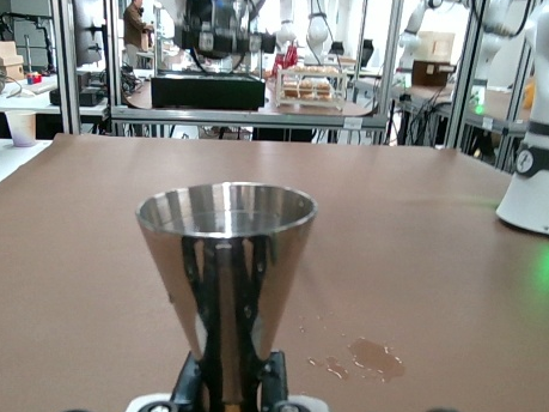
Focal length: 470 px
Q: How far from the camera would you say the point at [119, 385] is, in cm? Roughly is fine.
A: 40
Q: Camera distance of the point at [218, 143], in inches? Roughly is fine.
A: 53
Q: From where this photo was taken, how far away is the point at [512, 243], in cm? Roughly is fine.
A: 77
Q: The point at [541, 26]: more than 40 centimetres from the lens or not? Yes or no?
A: yes
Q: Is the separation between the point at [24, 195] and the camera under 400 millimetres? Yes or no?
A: no
